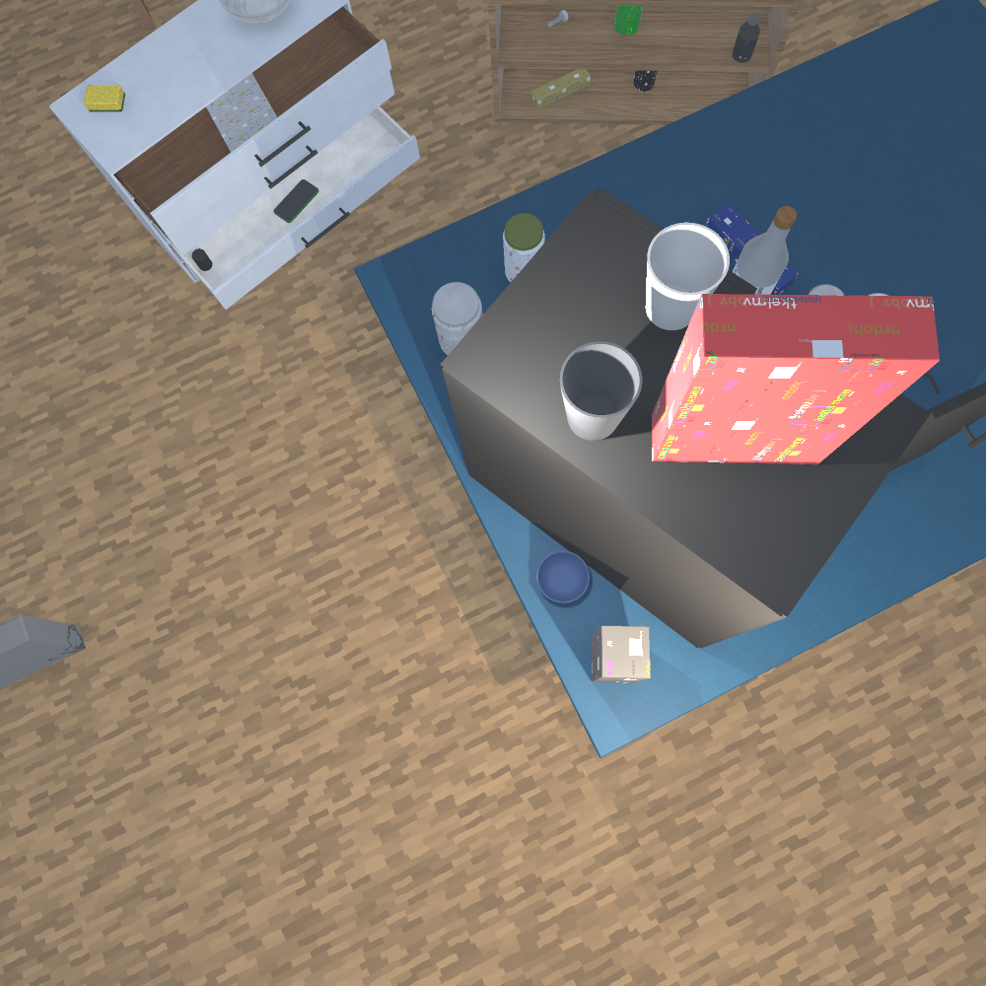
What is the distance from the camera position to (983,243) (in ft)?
5.011

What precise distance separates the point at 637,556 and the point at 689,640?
0.307 metres

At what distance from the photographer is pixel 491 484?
4.545 feet

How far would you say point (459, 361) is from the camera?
1000 millimetres

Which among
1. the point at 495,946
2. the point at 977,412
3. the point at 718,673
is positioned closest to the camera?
the point at 977,412

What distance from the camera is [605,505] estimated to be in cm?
100.9

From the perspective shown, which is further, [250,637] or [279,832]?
[250,637]

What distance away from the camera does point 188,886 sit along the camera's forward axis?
2042 millimetres

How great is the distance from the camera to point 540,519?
1346 mm

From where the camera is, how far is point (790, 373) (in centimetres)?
69.8

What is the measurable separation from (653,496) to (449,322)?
583mm

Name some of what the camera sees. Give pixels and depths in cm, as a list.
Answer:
- jar (455, 313): 137.9 cm
- bowl (563, 577): 139.4 cm

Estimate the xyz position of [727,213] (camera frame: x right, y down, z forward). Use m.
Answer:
(0.441, -0.527, 1.524)

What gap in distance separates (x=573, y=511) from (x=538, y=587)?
0.259 metres

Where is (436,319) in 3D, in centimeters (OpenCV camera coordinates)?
(-9.8, -29.9, 139.7)

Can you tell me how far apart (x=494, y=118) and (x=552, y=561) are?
1786 millimetres

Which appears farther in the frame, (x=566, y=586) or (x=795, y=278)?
(x=795, y=278)

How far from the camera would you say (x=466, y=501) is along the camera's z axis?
227.0 centimetres
